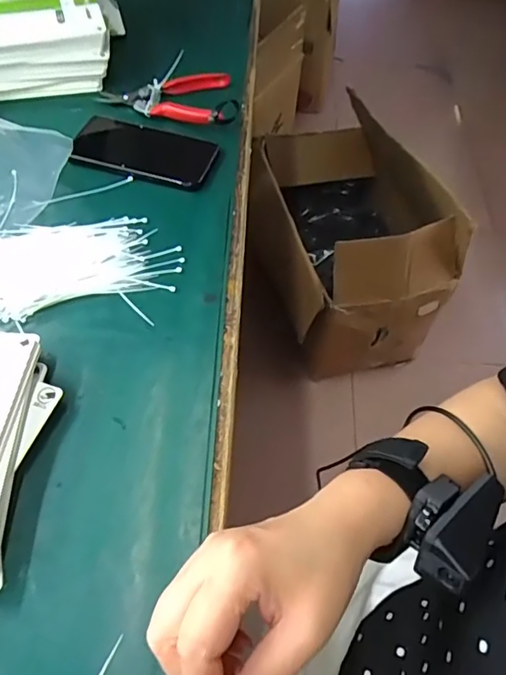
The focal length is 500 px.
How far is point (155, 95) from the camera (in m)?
0.60
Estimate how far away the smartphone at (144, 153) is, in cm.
55.0
